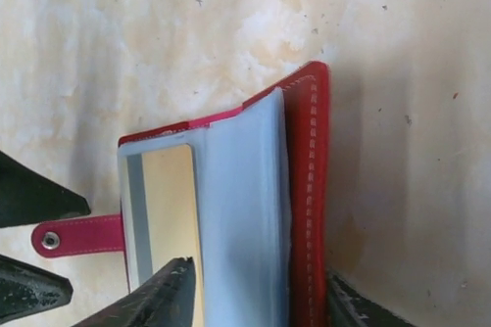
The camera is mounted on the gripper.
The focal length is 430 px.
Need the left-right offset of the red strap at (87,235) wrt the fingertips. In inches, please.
left by 3.5 inches
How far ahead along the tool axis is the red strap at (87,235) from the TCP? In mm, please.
55 millimetres
